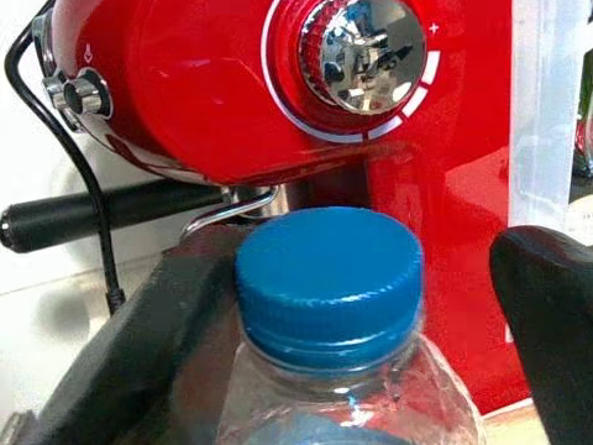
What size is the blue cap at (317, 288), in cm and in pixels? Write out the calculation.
Actual size ≈ 3.1 cm
Edge pixels: (239, 288), (420, 288)
Size in pixels = 420 − 239 = 181 px
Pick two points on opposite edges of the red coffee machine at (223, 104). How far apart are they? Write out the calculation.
Actual size ≈ 21.5 cm
Edge pixels: (46, 77), (519, 150)
Size in pixels = √((519 − 46)² + (150 − 77)²) = 479 px
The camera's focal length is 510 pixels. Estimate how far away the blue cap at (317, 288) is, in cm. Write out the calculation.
Distance from the camera = focal length × actual size ÷ size in pixels = 510 × 3.1 ÷ 181 = 8.7 cm
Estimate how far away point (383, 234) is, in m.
0.095
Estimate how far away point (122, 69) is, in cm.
16.9
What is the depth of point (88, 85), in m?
0.190
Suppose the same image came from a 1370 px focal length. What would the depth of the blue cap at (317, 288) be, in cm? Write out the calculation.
Distance from the camera = focal length × actual size ÷ size in pixels = 1370 × 3.1 ÷ 181 = 23.5 cm
